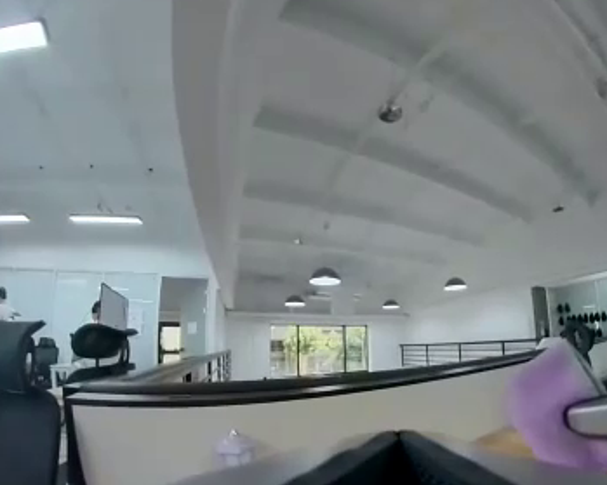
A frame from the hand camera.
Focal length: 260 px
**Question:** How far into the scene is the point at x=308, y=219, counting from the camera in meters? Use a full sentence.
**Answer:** The estimated depth of the point at x=308, y=219 from the camera is 4.80 metres.

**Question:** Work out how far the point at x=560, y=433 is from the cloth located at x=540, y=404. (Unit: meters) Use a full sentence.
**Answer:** Measured point to point, the point at x=560, y=433 and the cloth located at x=540, y=404 are 0.03 metres apart.

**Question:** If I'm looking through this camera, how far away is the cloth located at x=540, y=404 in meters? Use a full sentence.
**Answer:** The camera sees the cloth located at x=540, y=404 at a depth of 0.13 metres.

